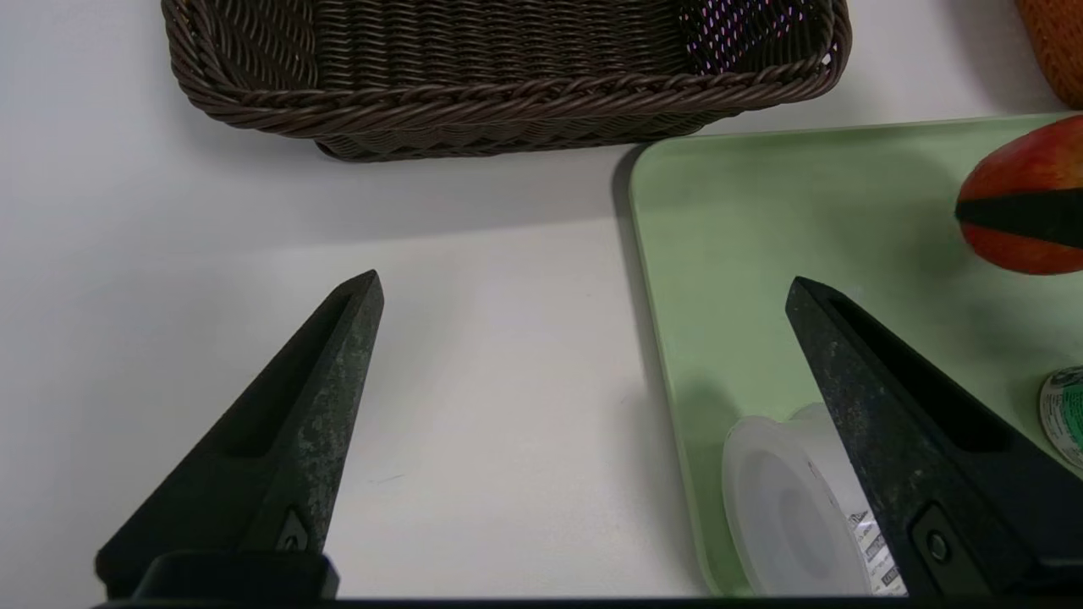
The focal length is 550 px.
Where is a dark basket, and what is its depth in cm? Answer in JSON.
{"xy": [508, 94], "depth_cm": 23.0}
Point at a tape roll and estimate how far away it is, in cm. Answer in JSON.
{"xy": [787, 507], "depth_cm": 24.1}
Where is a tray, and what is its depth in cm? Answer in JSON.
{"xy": [761, 212], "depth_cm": 33.4}
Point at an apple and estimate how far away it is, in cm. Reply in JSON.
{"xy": [1032, 165], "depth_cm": 26.6}
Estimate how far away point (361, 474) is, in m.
0.273
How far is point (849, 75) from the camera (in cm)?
37.5
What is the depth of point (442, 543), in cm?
26.8
